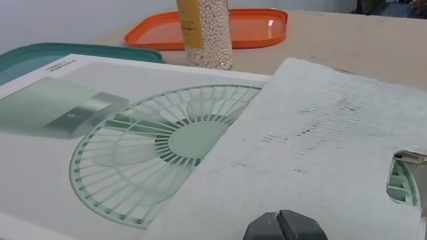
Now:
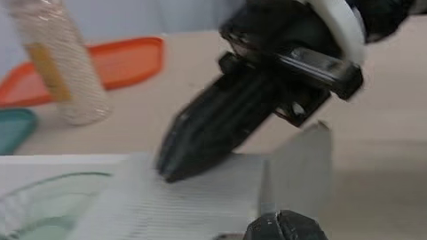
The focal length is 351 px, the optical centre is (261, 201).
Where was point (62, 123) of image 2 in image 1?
hidden
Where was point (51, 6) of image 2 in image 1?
out of view
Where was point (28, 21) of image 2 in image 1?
out of view
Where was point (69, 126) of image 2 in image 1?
hidden
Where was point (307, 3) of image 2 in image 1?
out of view
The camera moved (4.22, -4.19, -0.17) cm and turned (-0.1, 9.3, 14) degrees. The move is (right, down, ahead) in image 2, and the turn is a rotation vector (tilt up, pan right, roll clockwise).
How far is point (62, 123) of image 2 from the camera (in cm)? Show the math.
Match in image 1: hidden, so can't triangulate
Depth ≈ 45.9 cm
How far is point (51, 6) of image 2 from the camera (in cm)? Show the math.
Match in image 1: out of view, so can't triangulate
Depth ≈ 38.7 cm
